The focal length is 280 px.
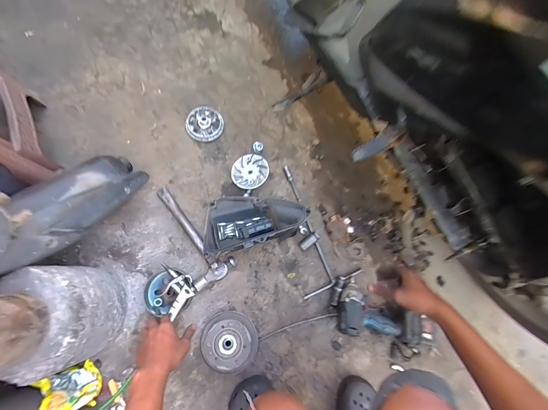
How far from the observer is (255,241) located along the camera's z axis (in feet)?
2.317

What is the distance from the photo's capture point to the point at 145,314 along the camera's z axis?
714mm

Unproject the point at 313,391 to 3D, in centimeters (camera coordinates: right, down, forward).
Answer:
(9.9, 47.4, 70.6)

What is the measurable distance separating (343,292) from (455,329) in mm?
314

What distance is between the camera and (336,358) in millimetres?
738

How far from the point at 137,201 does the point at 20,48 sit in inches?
24.44

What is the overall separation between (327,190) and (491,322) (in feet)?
1.927

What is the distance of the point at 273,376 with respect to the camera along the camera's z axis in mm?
707

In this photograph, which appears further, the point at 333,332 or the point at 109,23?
the point at 109,23

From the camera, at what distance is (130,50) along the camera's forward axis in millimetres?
900

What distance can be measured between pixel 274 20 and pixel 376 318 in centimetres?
105.1

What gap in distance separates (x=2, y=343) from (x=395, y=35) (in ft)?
2.725

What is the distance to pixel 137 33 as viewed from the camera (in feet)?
3.040

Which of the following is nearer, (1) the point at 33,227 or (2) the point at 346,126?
(1) the point at 33,227

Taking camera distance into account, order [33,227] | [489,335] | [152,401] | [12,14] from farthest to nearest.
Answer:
[12,14], [489,335], [33,227], [152,401]

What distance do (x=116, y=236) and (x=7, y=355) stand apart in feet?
1.192

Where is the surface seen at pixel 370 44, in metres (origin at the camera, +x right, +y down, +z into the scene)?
(0.213, -0.357, 0.616)

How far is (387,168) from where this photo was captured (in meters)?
0.883

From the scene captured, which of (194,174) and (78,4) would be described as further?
(78,4)

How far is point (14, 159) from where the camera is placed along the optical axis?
63.2 cm

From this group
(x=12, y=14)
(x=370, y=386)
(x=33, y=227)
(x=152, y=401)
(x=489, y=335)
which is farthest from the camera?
(x=12, y=14)

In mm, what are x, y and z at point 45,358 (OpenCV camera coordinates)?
(-407, 274, 496)

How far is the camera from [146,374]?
421mm
